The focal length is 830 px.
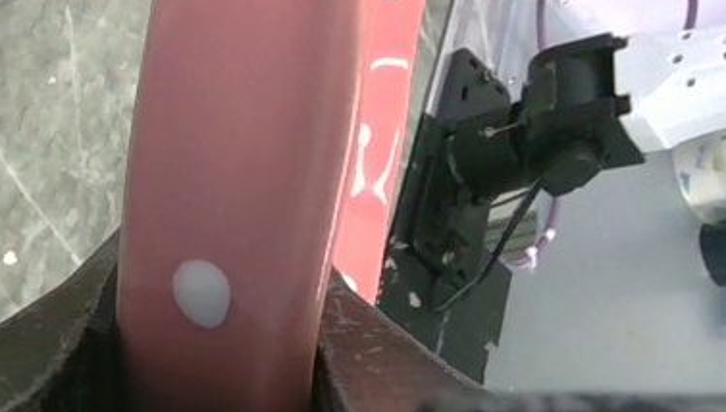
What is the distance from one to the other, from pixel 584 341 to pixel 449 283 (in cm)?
17.8

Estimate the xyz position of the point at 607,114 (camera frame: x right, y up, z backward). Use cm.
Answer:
(14.8, 5.7, -53.1)

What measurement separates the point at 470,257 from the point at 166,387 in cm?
55.1

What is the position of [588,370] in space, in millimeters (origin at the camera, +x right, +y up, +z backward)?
(181, -133, -725)

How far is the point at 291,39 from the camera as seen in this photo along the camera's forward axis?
8.3 cm

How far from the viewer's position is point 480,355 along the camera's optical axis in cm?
62.2

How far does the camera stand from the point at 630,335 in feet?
2.598

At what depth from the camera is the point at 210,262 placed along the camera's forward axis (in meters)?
0.087

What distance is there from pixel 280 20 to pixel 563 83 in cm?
49.9

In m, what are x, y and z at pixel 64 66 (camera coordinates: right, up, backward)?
(-0.161, 0.075, -0.427)

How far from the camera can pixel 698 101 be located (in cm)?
51.5

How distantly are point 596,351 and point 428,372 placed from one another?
0.691m

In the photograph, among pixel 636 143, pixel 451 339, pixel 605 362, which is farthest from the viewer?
pixel 605 362

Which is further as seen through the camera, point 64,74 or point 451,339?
point 451,339

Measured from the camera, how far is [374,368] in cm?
8.4

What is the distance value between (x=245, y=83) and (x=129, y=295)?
27mm

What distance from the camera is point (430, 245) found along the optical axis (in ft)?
1.973

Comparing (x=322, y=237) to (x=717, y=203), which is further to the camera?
(x=717, y=203)

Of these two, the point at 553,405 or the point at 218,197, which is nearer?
the point at 553,405

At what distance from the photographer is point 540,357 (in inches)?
26.74

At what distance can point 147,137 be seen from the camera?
0.085 m

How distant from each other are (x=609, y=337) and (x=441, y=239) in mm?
234

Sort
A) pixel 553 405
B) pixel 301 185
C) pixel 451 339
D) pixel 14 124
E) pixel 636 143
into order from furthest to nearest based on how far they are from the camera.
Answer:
pixel 451 339 → pixel 636 143 → pixel 14 124 → pixel 301 185 → pixel 553 405
